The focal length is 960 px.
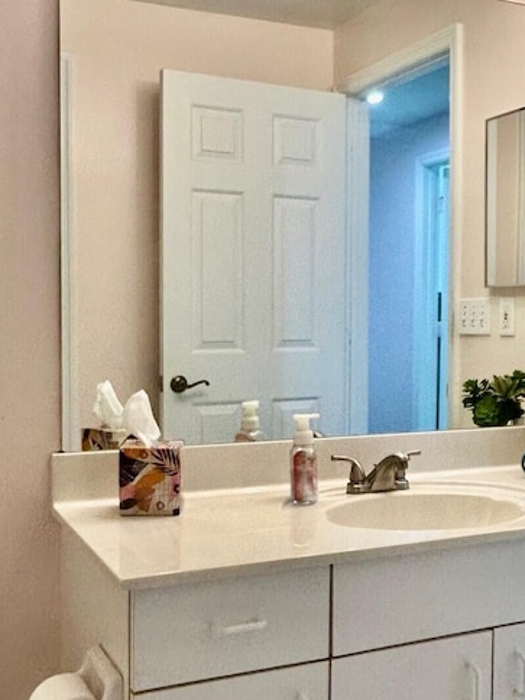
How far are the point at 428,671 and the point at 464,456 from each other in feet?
2.42

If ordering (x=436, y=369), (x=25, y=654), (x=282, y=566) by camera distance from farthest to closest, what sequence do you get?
1. (x=436, y=369)
2. (x=25, y=654)
3. (x=282, y=566)

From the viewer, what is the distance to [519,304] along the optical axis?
2263 mm

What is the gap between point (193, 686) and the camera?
1356 mm

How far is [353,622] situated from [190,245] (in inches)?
32.2

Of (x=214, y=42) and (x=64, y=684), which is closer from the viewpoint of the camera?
(x=64, y=684)

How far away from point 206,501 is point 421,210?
808 mm

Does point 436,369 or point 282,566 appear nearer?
point 282,566

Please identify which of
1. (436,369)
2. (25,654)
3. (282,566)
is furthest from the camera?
(436,369)

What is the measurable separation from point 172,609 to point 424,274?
3.51 ft

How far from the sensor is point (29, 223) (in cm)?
180

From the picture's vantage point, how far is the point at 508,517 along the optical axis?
6.10 ft

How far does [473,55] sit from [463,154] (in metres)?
0.22

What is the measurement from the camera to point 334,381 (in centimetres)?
203

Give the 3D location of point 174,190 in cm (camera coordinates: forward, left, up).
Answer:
(190, 17, 31)

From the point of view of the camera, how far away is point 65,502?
1.80m

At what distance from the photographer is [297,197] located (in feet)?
6.57

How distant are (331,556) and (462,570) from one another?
0.26 m

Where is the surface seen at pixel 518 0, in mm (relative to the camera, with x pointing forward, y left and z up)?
(2244, -591, 802)

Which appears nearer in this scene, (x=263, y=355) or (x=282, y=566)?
(x=282, y=566)

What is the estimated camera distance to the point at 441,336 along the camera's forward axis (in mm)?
2153

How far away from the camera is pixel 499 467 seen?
2201mm

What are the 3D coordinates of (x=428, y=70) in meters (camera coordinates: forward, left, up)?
(2.14, -0.37, 0.61)
